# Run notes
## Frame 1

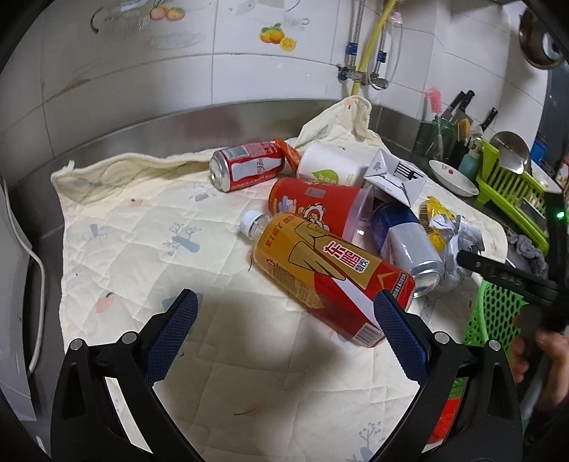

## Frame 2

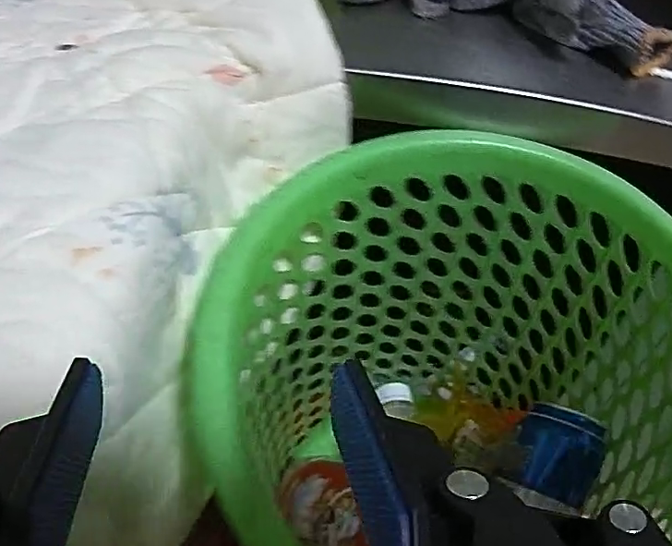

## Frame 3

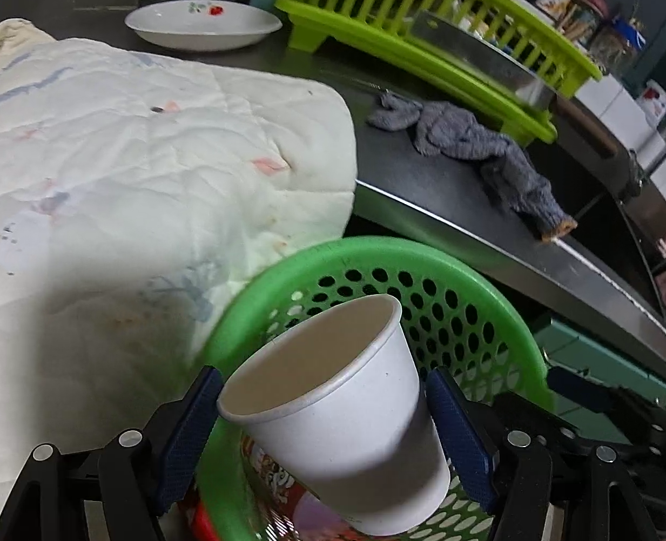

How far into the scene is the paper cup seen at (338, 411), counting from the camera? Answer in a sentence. From the lens, the paper cup seen at (338, 411) is about 82 millimeters away.
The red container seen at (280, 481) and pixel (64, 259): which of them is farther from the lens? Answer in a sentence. Of the red container seen at (280, 481) and pixel (64, 259), the more distant from the viewpoint is the red container seen at (280, 481).
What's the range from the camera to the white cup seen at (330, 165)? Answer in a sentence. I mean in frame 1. The image puts the white cup seen at (330, 165) at a depth of 266 millimeters.
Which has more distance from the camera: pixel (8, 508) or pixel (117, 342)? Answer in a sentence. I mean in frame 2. Comparing pixel (117, 342) with pixel (8, 508), the object at greater depth is pixel (117, 342).
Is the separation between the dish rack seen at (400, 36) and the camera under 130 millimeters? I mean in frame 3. No.
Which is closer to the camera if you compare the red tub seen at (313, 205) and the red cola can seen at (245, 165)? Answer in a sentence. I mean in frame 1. Between the red tub seen at (313, 205) and the red cola can seen at (245, 165), the one more in the foreground is the red tub.
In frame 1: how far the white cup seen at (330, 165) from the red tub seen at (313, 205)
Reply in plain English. Straight-line distance, the white cup seen at (330, 165) to the red tub seen at (313, 205): 70 millimeters.
